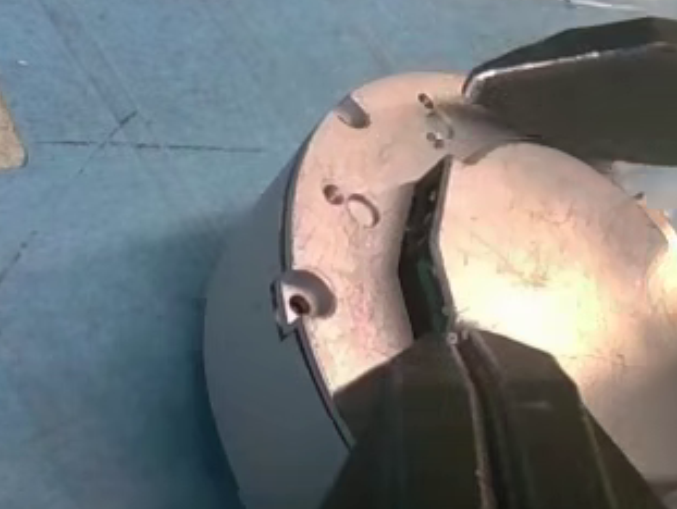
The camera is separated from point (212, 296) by 5.1 in.
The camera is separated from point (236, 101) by 6.8 in.
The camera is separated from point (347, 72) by 7.9 in.
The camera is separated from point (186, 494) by 4.6 in.
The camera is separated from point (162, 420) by 4.8 in.
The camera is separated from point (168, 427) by 4.8 in.
